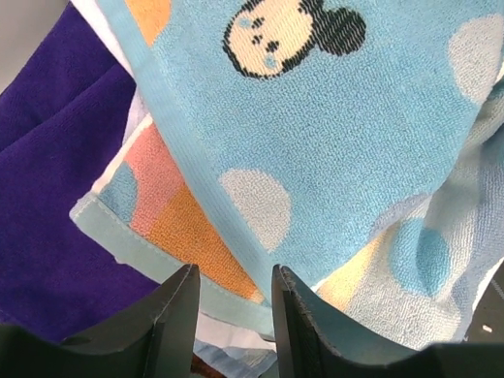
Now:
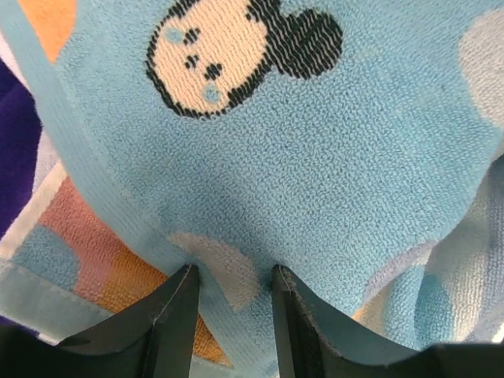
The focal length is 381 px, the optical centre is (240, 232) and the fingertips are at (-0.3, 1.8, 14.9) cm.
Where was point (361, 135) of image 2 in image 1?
[375, 101]
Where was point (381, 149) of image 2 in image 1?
[389, 114]
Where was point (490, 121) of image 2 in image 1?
[469, 98]
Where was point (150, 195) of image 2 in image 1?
[217, 135]
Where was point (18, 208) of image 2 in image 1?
[111, 155]
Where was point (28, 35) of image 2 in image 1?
[131, 26]
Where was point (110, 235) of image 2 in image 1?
[175, 173]
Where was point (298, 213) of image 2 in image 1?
[327, 159]
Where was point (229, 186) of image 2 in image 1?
[278, 130]
